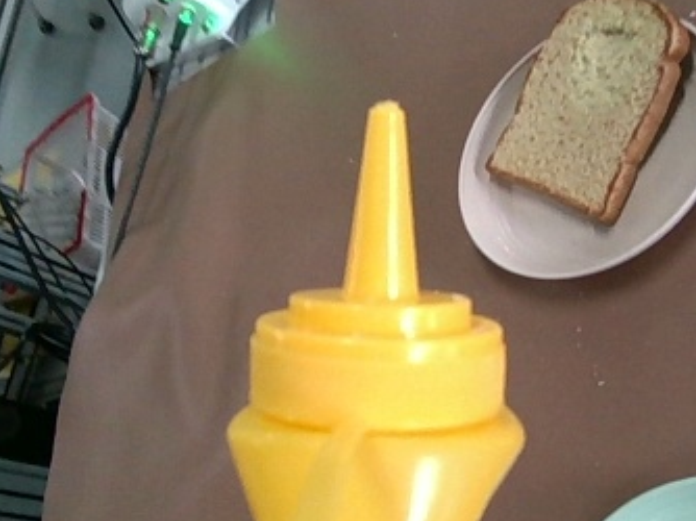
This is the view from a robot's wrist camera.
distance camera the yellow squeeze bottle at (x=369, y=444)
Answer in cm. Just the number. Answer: 12.0
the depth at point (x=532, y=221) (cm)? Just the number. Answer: 56.4
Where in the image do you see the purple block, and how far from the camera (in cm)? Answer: not in view
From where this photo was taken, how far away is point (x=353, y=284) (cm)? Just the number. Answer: 13.6
